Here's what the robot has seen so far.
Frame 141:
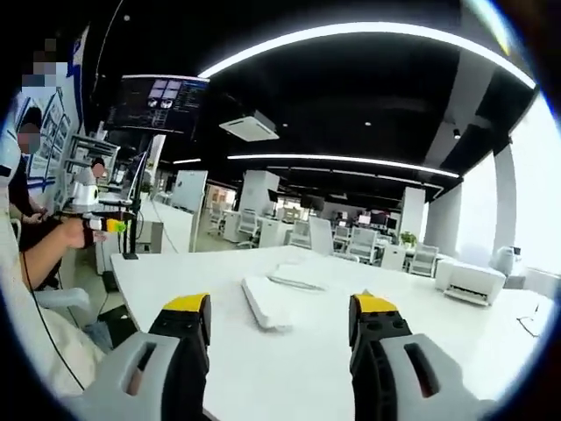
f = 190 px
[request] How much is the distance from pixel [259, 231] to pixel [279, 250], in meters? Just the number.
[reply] 3.18
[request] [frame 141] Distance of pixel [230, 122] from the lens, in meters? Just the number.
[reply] 3.13
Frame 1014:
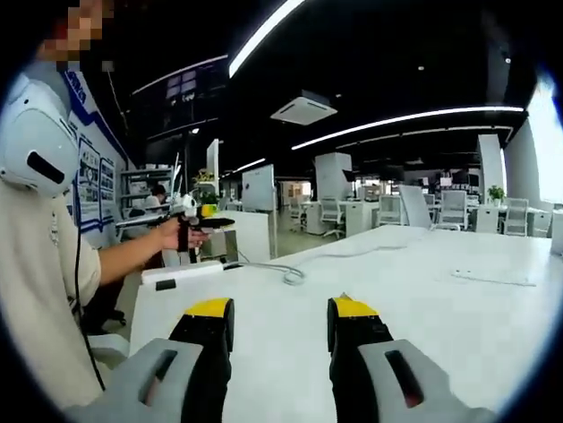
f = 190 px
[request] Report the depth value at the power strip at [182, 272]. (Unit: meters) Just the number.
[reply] 0.41
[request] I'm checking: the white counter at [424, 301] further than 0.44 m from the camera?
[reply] Nope
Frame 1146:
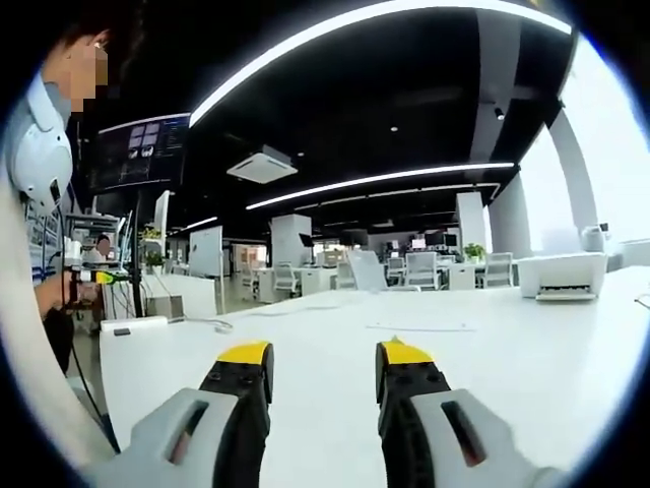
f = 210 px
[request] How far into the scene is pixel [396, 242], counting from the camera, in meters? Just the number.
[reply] 5.12
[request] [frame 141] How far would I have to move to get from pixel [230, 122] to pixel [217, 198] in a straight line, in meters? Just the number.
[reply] 2.67
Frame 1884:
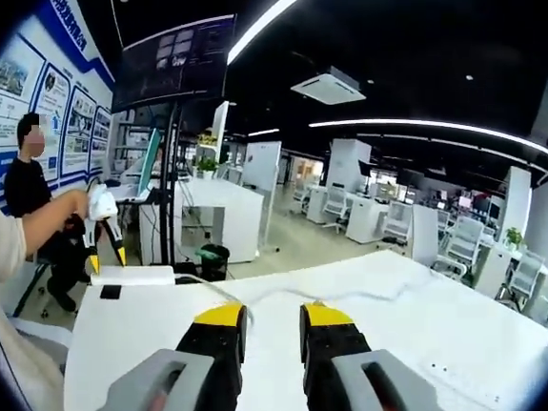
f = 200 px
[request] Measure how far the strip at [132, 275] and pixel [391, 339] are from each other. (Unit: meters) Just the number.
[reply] 0.60
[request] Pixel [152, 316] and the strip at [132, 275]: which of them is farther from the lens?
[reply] strip at [132, 275]
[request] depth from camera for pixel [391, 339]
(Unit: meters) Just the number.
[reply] 0.30
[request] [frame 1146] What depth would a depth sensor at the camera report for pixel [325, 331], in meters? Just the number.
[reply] 0.51
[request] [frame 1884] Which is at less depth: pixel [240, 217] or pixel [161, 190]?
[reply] pixel [161, 190]
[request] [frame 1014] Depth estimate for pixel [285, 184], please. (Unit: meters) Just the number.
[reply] 5.82
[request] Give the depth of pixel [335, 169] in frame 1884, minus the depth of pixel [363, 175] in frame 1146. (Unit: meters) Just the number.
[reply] 1.02
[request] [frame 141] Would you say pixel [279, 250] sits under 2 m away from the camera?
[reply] Yep
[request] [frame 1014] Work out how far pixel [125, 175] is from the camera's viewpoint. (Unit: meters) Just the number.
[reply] 3.52
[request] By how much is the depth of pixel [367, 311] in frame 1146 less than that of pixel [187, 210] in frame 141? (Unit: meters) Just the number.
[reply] 1.89
